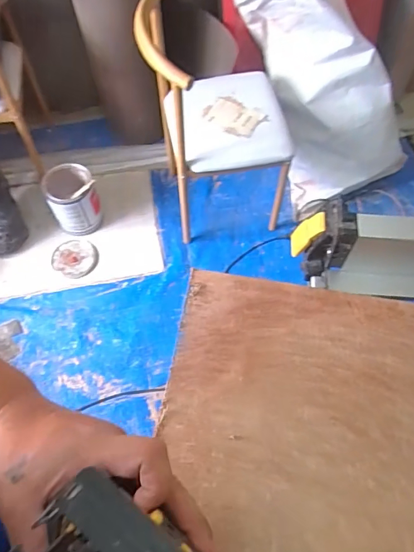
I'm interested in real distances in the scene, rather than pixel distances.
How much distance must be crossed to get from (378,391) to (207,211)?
49.67 inches

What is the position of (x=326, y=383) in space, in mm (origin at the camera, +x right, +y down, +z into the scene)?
(127, 114, 461)

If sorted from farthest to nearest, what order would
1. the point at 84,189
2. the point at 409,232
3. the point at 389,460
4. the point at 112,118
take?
the point at 112,118 > the point at 84,189 > the point at 409,232 > the point at 389,460

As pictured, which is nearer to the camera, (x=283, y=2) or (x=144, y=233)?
(x=283, y=2)

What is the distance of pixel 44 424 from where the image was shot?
0.31 metres

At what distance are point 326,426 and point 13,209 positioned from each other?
4.540 ft

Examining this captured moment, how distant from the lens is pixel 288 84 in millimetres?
1433

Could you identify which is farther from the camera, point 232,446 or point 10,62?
point 10,62

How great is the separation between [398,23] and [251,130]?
76.1 cm

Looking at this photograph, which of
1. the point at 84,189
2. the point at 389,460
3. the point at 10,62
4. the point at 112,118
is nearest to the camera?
the point at 389,460

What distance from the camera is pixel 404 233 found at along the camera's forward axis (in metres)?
0.48

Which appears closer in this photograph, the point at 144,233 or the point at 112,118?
the point at 144,233

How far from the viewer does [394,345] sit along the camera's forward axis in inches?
18.86

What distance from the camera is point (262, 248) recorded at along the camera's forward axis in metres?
1.55

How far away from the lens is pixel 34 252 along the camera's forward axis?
161.7cm

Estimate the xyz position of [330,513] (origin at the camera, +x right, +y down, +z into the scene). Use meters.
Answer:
(0.115, 0.221, 0.405)

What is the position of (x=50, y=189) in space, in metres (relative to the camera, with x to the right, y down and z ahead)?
(-0.563, -0.310, 1.576)

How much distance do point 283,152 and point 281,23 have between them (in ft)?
1.39

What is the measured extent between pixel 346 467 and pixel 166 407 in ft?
0.61

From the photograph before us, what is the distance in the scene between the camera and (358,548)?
0.39 meters

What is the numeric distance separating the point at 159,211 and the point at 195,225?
0.16 meters

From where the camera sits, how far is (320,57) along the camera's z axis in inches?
53.23

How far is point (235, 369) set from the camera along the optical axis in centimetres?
47.3
